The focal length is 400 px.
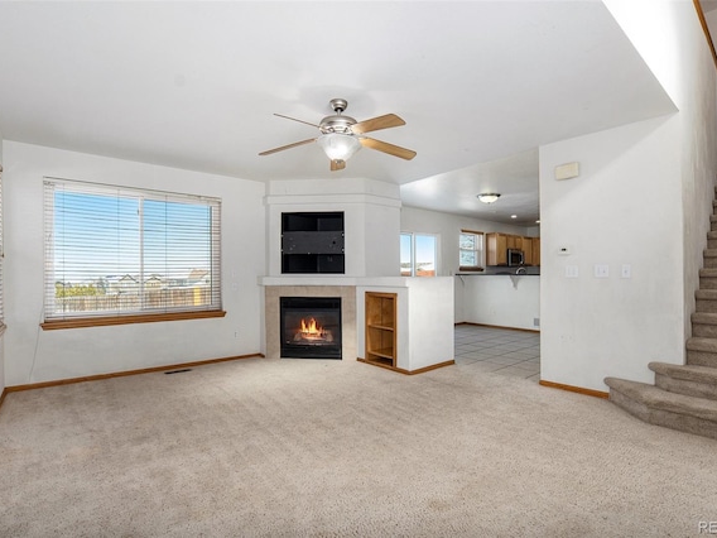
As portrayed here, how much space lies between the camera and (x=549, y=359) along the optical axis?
394 cm

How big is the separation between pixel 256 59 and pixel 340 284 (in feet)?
10.7

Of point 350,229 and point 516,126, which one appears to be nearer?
point 516,126

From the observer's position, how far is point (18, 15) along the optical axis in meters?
2.10

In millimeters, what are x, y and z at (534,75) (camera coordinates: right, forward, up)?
(1152, 2576, 1264)

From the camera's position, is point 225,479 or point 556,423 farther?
point 556,423

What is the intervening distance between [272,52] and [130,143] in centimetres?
242

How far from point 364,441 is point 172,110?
290 cm

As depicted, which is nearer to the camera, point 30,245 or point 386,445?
point 386,445

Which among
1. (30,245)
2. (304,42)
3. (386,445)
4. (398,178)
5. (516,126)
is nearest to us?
(304,42)

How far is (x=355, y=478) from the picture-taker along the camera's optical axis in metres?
2.25

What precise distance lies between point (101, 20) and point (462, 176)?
453 cm

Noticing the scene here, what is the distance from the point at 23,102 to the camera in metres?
3.16

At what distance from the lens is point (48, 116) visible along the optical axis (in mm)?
3434

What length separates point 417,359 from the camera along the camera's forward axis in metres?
4.63

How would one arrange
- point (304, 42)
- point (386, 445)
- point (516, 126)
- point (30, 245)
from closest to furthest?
point (304, 42) → point (386, 445) → point (516, 126) → point (30, 245)

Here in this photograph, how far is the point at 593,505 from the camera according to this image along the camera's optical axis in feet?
6.32

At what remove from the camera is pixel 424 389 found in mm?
3929

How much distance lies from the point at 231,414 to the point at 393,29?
9.74 ft

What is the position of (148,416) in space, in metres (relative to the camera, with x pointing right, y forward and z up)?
(-1.69, 3.32, -1.18)

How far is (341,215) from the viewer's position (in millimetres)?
5555

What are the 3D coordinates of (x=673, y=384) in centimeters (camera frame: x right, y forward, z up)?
(248, 306, -91)

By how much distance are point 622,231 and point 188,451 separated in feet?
12.6
